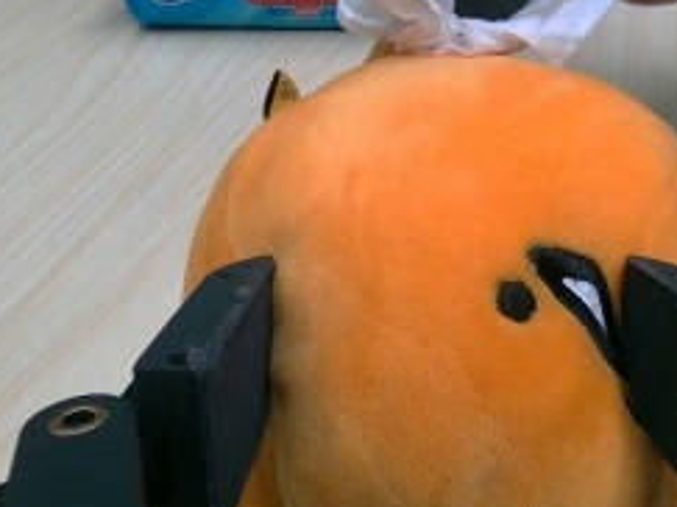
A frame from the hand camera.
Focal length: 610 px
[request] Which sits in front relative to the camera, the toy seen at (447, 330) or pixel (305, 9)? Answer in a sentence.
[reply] Depth-wise, of the toy seen at (447, 330) and pixel (305, 9), the nearer is the toy seen at (447, 330).
